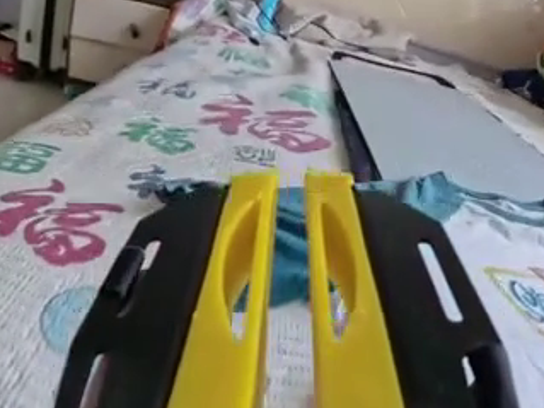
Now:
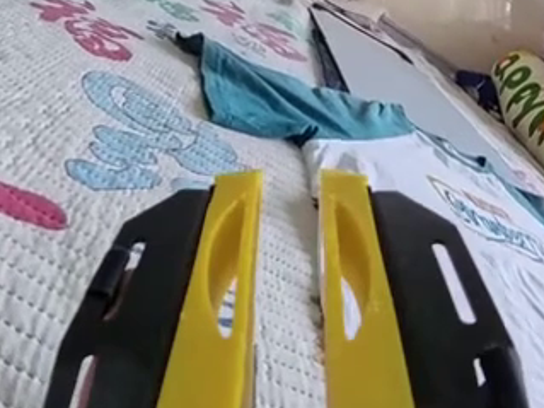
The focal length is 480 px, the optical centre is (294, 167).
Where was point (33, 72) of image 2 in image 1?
out of view
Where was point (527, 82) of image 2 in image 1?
out of view
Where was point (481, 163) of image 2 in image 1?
out of view
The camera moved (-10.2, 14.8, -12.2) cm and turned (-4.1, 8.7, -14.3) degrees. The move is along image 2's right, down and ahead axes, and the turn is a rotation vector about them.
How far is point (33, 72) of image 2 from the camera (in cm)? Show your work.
Match in image 1: out of view, so can't triangulate
Depth by eye ≈ 46.4 cm
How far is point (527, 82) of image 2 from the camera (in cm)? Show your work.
Match in image 1: out of view, so can't triangulate
Depth by eye ≈ 278.4 cm
